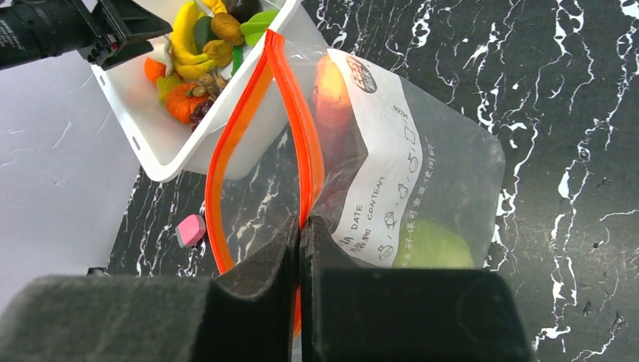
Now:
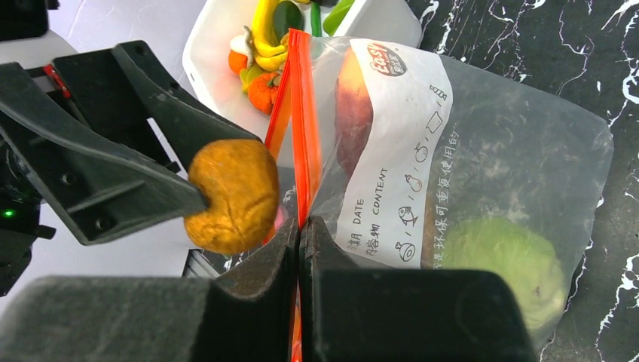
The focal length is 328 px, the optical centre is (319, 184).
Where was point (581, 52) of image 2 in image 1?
[450, 84]
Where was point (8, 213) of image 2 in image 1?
out of view
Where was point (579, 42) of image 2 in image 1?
[449, 76]
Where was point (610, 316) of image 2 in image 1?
hidden
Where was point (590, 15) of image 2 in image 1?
[455, 57]
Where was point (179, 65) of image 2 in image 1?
[87, 68]
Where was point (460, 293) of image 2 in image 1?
on the gripper
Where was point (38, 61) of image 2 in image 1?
out of view
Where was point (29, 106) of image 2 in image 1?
out of view
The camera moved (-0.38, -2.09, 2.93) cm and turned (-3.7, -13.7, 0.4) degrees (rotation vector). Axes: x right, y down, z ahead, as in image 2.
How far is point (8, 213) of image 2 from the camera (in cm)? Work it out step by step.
Same point in image 1: out of view, so can't triangulate
Depth ≈ 23.7 cm
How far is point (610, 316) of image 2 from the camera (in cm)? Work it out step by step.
Same point in image 1: hidden, so can't triangulate
Depth ≈ 27.0 cm
